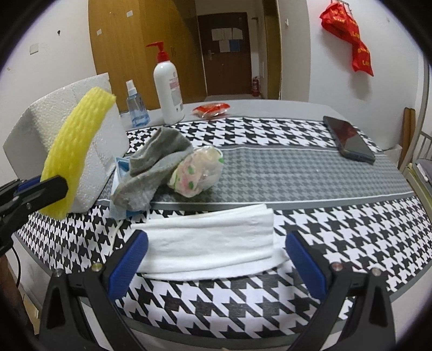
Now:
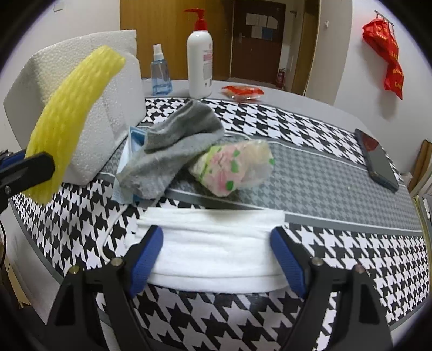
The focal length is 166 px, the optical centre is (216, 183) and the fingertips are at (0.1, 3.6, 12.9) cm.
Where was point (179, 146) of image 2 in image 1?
[156, 166]
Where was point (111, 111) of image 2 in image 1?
[99, 147]
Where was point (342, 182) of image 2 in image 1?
[310, 167]
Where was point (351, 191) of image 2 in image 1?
[320, 172]
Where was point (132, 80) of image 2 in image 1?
[111, 117]
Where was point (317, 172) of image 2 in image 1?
[283, 163]
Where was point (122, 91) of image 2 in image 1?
[105, 128]
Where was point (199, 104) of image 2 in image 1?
[166, 129]
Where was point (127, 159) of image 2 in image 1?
[117, 184]
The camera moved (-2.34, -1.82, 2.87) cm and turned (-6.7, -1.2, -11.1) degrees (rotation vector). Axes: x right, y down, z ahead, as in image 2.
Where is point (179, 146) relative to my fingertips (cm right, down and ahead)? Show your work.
Match in image 1: (156, 166)
Lens distortion: too large to triangulate
Estimated depth: about 14.5 cm
Right of the camera: about -3.4 cm
Down from the camera: about -3.4 cm
Offset = (right, down, depth) - fingertips = (-3.4, -3.4, 14.5) - (0.1, 3.6, 12.9) = (-3.5, -7.0, 1.6) cm
If I closed now, would that point be between the fingertips? no
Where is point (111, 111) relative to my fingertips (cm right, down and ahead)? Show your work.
Match in image 1: (99, 147)
Lens distortion: too large to triangulate
Estimated depth: about 16.4 cm
Right of the camera: about -13.2 cm
Down from the camera: about -9.1 cm
Offset = (right, down, depth) - fingertips = (-13.2, -9.1, 16.4) - (0.1, 3.6, 12.9) = (-13.3, -12.7, 3.5) cm
If I closed now, would that point be between the fingertips? no
